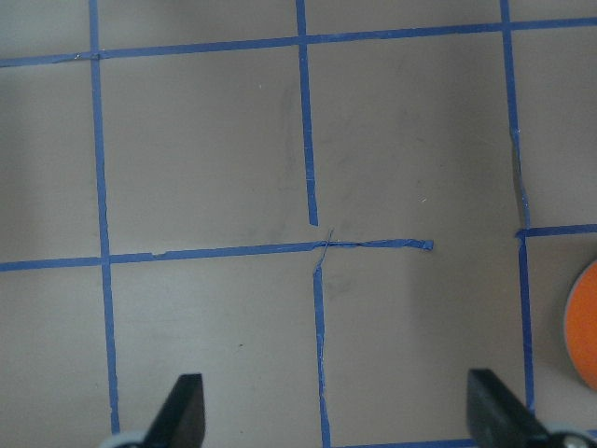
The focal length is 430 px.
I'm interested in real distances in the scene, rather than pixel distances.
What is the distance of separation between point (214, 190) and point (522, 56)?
390mm

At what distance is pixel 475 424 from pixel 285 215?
0.380m

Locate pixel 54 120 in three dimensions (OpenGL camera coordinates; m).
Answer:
(-0.288, 0.121, -0.507)

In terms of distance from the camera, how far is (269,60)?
19.84 inches

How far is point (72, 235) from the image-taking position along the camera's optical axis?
1.666 ft

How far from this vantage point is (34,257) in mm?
509

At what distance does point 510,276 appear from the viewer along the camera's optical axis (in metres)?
0.501

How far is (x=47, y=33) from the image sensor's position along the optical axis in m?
0.507

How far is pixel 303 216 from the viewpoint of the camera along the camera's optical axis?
50.4cm

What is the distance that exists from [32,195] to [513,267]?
22.32 inches

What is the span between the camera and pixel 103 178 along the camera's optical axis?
507mm

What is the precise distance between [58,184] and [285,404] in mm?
370

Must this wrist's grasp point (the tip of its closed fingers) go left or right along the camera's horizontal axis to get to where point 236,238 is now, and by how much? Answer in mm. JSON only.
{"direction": "left", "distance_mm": 86}

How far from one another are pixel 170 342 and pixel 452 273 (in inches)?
13.33

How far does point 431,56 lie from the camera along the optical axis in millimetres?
501

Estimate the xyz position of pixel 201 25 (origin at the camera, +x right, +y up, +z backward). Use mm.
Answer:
(-116, 231, -505)

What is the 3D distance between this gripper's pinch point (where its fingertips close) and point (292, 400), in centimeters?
37.6

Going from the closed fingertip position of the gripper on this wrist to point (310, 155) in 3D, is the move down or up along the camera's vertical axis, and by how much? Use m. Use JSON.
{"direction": "up", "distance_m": 0.137}

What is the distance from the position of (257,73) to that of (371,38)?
138 mm

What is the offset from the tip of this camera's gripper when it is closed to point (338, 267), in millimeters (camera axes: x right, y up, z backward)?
(32, 7, -344)

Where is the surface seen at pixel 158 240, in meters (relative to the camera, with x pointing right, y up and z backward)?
(-0.166, -0.019, -0.507)

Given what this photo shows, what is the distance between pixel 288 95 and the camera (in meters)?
0.504
